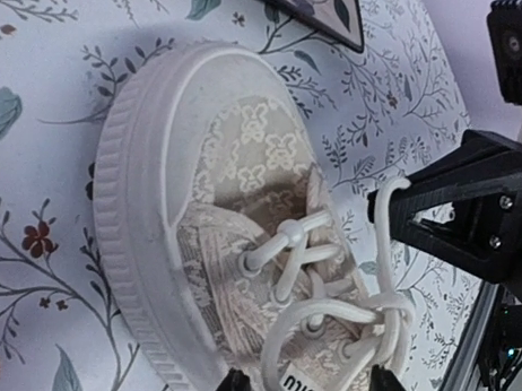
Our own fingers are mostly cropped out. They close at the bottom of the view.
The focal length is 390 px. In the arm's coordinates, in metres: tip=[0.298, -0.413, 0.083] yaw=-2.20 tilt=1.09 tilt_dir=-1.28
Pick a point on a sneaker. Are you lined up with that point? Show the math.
Sneaker: at (231, 269)
Spot straight below the gripper: (271, 380)
Error right in the picture ≈ -0.006 m
Error up in the picture ≈ 0.033 m
Picture right, in the arm's axes = (cos(yaw), sin(yaw)) = (cos(-2.20), sin(-2.20)) = (-0.589, -0.808)
Picture up, in the arm's axes = (-sin(yaw), cos(yaw)) = (0.808, -0.589)
Move = error right · picture right + error up · picture up = -0.006 · (-0.589, -0.808) + 0.033 · (0.808, -0.589) = (0.030, -0.015) m
New position = tip + move = (0.298, -0.413) + (0.030, -0.015) = (0.328, -0.428) m
Distance to move = √(0.030² + (-0.015)²) = 0.034 m
Lined up (within 0.02 m)? 0.034 ≥ 0.02, so no
